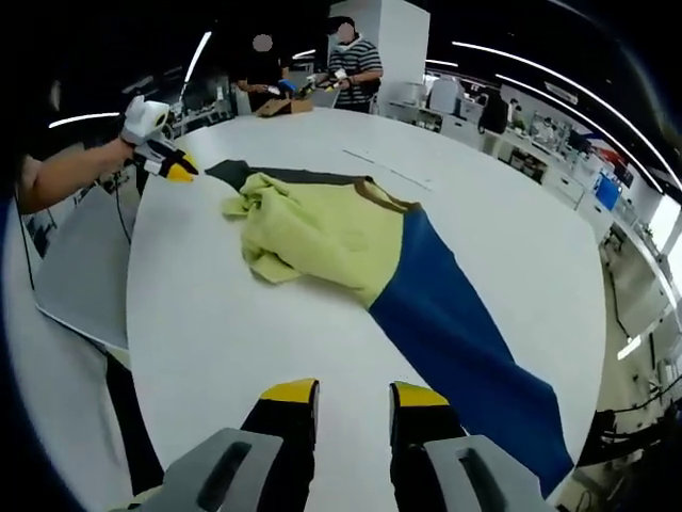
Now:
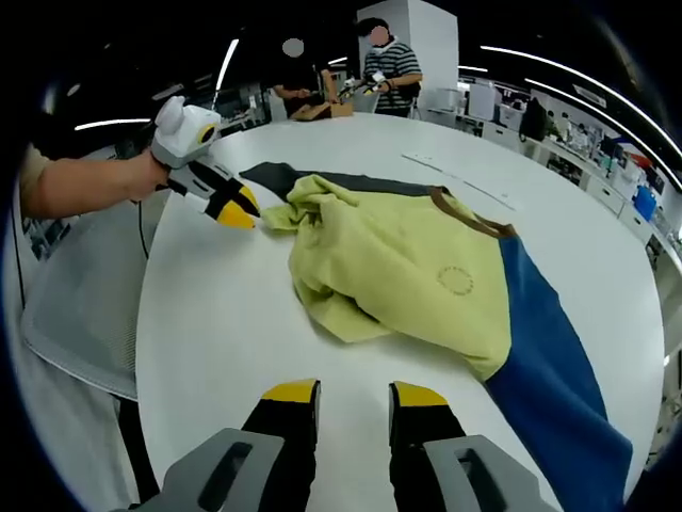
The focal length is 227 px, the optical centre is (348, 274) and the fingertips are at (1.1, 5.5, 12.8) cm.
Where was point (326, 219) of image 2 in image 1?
[262, 204]
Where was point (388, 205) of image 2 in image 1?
[317, 192]
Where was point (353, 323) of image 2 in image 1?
[277, 269]
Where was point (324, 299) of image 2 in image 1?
[260, 256]
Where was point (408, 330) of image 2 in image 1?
[311, 271]
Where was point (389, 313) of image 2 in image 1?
[301, 263]
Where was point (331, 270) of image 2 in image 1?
[263, 235]
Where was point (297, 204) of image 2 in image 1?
[249, 195]
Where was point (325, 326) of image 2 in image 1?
[259, 273]
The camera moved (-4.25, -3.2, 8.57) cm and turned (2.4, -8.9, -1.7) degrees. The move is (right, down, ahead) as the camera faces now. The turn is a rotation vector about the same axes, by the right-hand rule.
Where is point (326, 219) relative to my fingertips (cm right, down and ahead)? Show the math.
Match in image 1: (262, 204)
Lens distortion: too large to triangulate
Depth by eye ≈ 17.9 cm
Right of the camera ≈ -1.8 cm
Down from the camera ≈ -4.5 cm
Offset = (right, down, depth) − fingertips = (-1.8, -4.5, 17.9) − (1.1, 5.5, 12.8) = (-2.9, -10.0, 5.1) cm
Between the fingers? no
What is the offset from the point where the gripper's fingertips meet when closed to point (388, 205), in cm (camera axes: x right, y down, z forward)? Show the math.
Match in image 1: (317, 192)
Lens distortion: too large to triangulate
Depth by eye ≈ 27.2 cm
Right of the camera ≈ 5.0 cm
Down from the camera ≈ -8.6 cm
Offset = (right, down, depth) − fingertips = (5.0, -8.6, 27.2) − (1.1, 5.5, 12.8) = (3.9, -14.1, 14.4) cm
Between the fingers? no
